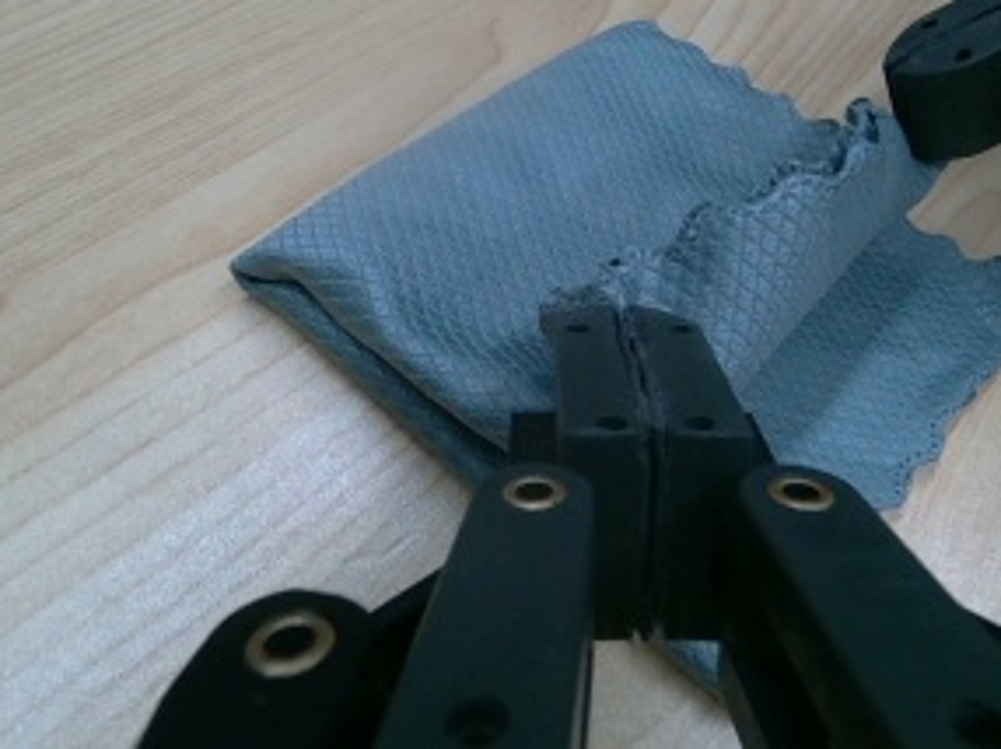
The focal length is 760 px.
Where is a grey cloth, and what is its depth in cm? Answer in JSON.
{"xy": [635, 180], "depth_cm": 17.3}
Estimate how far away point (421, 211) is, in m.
0.15
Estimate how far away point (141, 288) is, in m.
0.15
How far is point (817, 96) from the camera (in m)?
0.21
